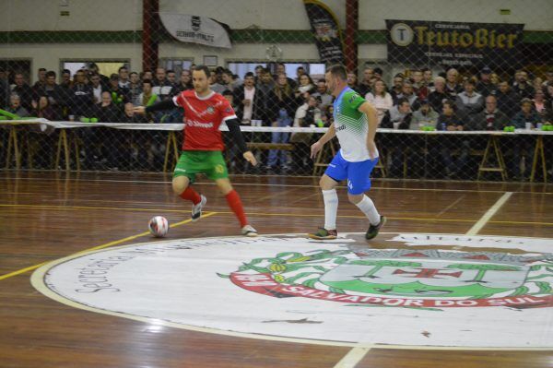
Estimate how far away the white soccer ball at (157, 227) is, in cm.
728.5
